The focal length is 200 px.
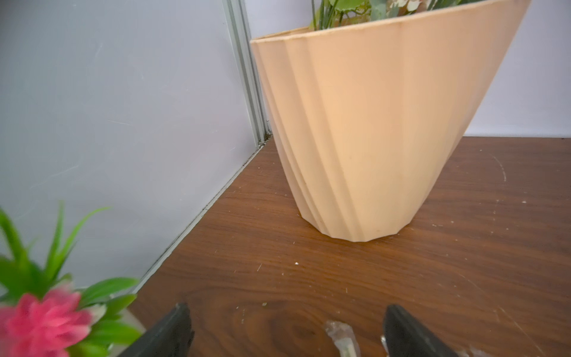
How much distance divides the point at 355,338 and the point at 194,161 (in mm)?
333

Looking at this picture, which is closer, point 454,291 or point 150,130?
point 454,291

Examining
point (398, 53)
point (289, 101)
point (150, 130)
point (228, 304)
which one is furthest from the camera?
point (150, 130)

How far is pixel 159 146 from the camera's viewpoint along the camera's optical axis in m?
0.297

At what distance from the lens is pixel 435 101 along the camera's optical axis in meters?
0.127

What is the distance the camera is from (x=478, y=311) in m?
0.162

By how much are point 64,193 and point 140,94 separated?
5.62 inches

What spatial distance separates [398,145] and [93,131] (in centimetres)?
31.0

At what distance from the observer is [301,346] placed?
16.1 centimetres

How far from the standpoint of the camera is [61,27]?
0.643ft

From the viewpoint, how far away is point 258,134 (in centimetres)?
51.2

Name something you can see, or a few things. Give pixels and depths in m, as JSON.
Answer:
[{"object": "ribbed peach flower pot", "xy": [371, 139], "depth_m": 0.145}]

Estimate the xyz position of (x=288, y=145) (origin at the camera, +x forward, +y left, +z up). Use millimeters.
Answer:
(178, -2, 39)

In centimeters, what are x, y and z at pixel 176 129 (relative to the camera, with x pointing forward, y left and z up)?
(32.0, 17.5, 9.5)

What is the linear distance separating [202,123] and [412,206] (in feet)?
1.147

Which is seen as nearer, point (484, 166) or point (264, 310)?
point (264, 310)

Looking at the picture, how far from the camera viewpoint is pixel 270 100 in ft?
0.528

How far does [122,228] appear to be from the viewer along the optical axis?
0.832 ft
